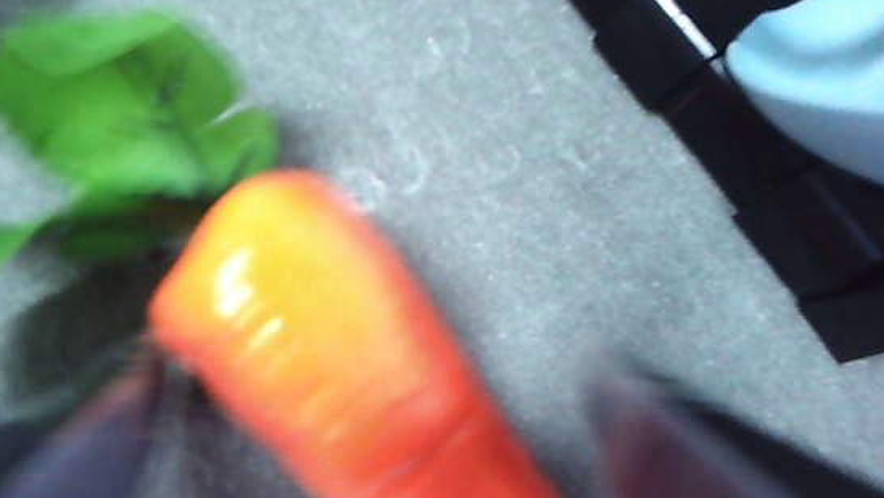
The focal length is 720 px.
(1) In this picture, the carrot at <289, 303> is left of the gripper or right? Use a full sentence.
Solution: To grasp the carrot at <289, 303>, the jaws have to slide left.
